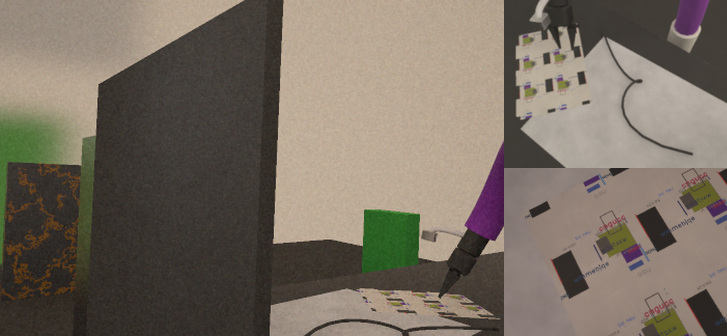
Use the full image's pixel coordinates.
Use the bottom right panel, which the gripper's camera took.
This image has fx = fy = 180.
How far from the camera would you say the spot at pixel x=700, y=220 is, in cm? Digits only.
17.3
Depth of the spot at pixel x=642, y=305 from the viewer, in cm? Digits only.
15.5
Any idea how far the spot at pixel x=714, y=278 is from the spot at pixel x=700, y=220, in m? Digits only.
0.059
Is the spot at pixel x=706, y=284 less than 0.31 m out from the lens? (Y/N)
Y
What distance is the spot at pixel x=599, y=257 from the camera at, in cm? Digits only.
17.7
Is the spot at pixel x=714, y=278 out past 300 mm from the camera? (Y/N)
N
